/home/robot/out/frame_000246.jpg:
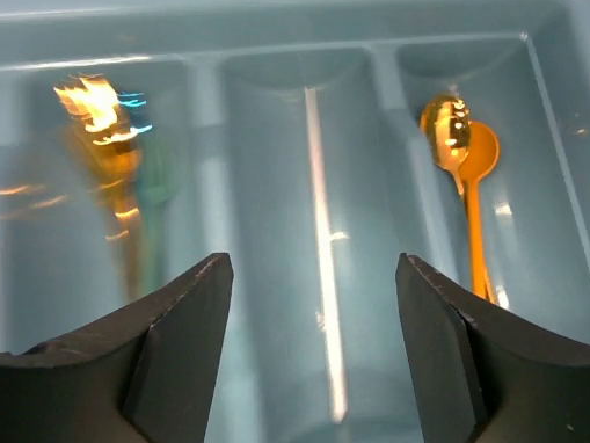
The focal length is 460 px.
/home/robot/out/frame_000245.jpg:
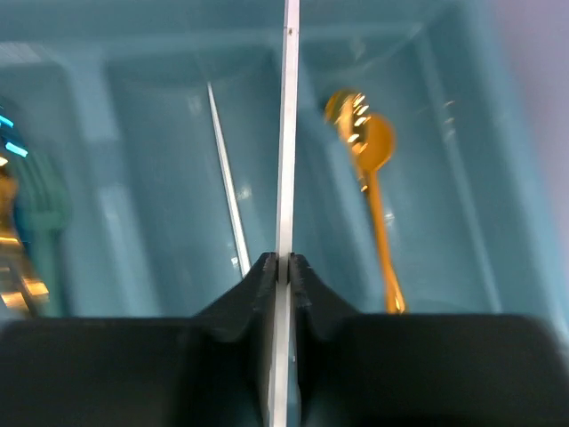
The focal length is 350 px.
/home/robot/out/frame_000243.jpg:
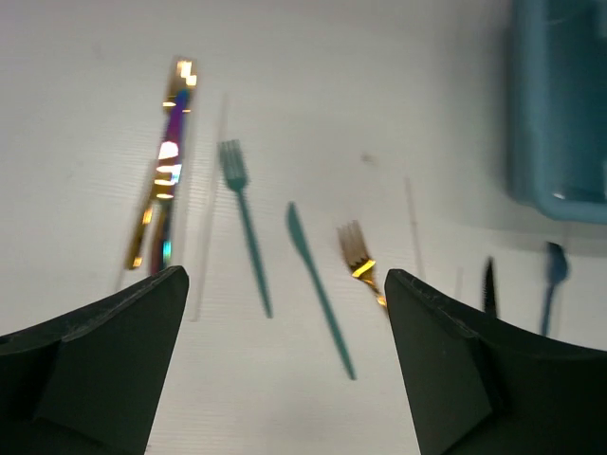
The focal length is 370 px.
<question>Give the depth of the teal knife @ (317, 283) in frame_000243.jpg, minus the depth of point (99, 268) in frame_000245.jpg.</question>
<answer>7 inches</answer>
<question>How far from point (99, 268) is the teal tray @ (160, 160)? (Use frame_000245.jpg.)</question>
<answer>3 inches</answer>
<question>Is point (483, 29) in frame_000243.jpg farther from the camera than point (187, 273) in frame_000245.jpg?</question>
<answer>Yes</answer>
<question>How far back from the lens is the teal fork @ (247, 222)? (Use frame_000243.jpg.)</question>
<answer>15 inches</answer>
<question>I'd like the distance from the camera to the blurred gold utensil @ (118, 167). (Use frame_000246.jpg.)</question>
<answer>12 inches</answer>
